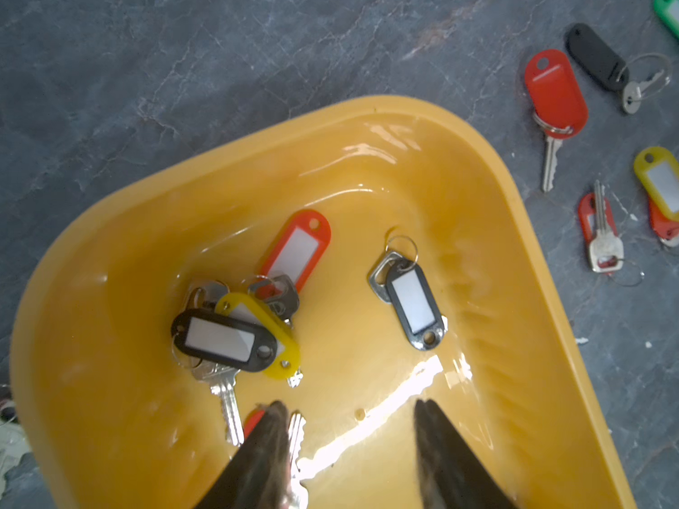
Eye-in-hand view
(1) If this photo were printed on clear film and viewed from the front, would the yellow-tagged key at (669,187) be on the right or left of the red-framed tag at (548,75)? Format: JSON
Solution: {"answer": "right"}
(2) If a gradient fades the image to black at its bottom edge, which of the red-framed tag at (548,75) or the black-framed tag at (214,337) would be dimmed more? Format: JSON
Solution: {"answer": "the black-framed tag"}
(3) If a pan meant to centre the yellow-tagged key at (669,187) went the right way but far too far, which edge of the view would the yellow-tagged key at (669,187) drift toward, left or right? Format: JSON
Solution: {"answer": "left"}
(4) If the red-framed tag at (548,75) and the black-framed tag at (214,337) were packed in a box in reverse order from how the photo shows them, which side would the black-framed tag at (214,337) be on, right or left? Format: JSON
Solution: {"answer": "right"}
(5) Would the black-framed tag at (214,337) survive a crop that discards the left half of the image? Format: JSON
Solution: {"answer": "no"}
